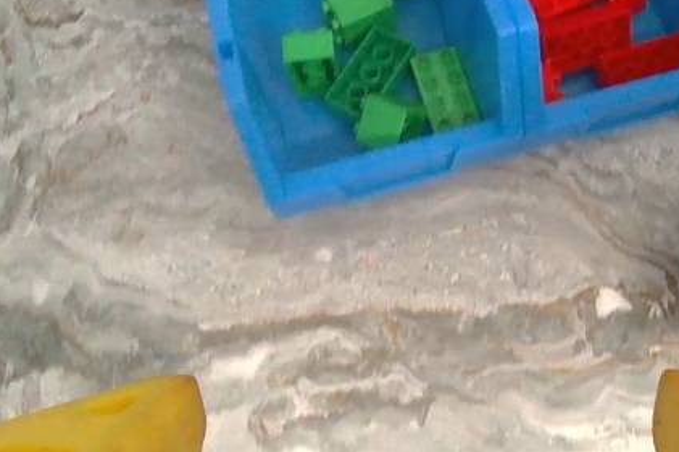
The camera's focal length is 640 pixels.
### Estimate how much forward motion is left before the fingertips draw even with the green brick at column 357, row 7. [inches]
14.1 in ahead.

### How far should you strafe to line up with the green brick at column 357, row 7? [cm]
Around 4.6 cm to the left.

